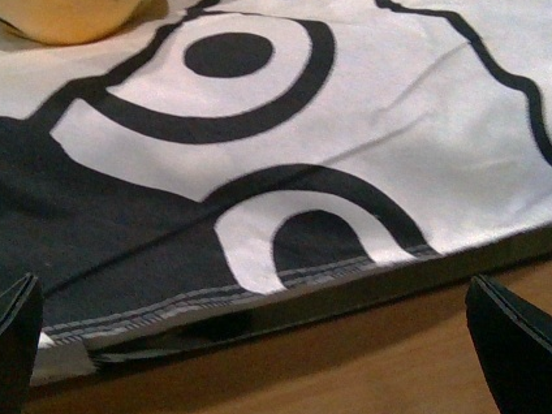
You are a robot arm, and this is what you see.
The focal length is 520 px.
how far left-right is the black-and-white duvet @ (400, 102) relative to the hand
5.9 centimeters right
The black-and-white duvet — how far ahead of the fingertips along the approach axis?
9.4 centimeters
